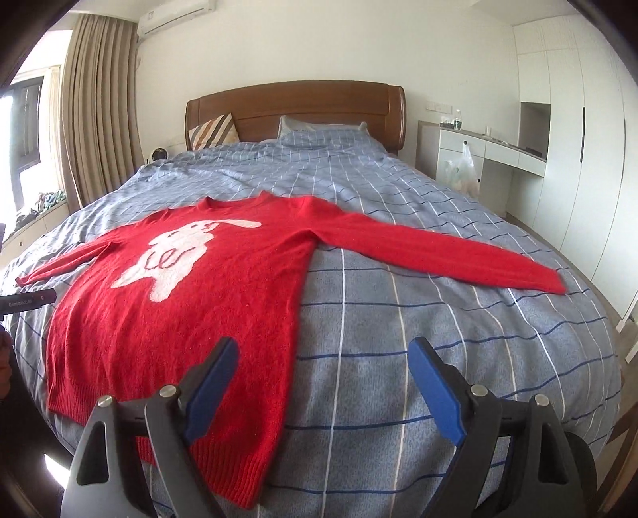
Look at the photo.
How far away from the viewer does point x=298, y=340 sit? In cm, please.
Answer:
18.1 cm from the camera.
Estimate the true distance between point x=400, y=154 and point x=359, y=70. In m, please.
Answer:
roughly 0.829 m
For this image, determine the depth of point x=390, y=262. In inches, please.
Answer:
I'd say 10.5 in.
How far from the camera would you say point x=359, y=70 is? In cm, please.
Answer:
It's 145.2 cm away.
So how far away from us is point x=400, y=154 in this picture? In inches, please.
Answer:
Point x=400, y=154 sits about 73.5 in away.
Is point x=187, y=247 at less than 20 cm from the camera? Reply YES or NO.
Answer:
NO
